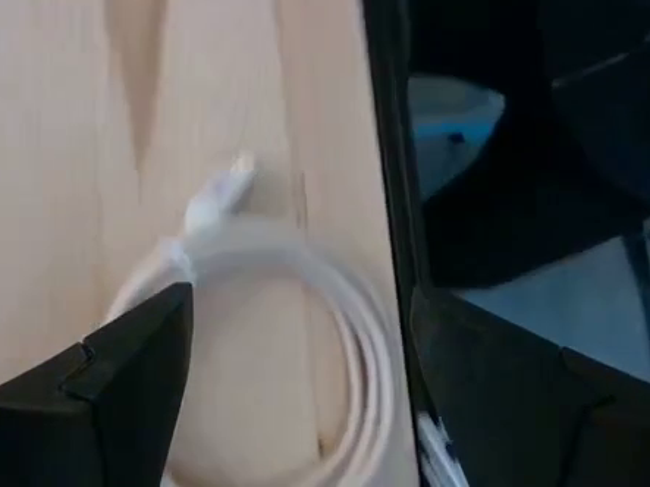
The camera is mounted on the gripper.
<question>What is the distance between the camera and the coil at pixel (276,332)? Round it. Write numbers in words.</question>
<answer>Twenty-two centimetres</answer>
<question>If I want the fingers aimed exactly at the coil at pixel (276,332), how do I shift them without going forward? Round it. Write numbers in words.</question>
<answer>Zero centimetres left, seven centimetres down</answer>
